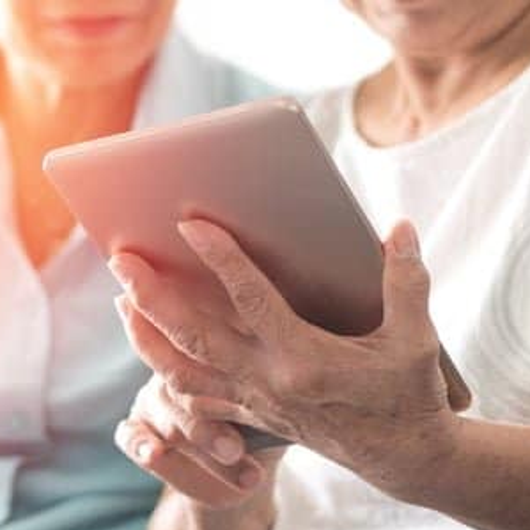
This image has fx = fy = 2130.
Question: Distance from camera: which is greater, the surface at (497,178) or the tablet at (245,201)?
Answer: The surface at (497,178).

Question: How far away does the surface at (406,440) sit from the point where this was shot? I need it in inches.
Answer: 40.4 in.

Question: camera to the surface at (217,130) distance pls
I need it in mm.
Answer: 991 mm.

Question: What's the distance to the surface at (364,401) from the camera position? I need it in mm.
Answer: 1011 mm.

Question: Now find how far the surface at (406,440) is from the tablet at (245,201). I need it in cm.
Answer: 14.0 cm.

